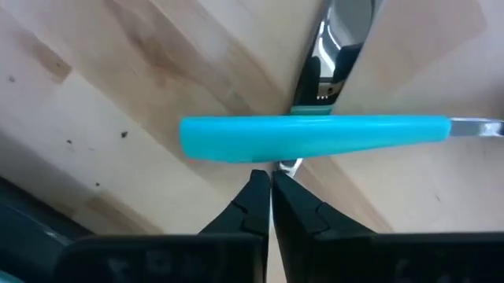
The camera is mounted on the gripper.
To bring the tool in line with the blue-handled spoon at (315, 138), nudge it right.
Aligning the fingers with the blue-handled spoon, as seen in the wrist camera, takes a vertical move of 2.2 cm up.
